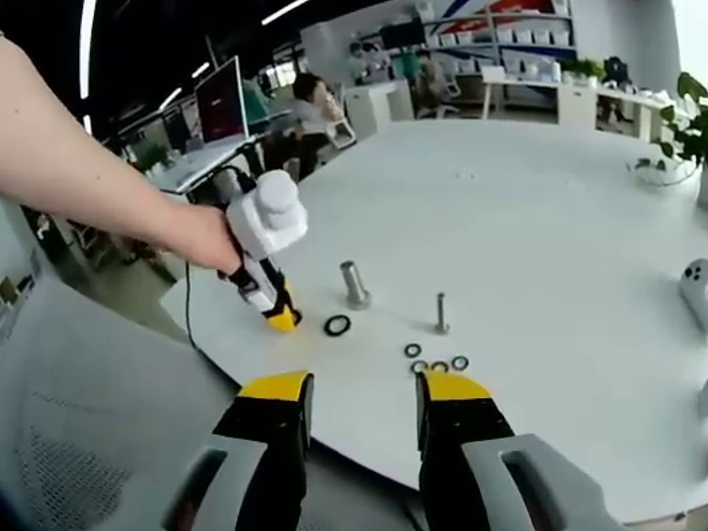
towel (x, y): not in this picture
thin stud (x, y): (440, 311)
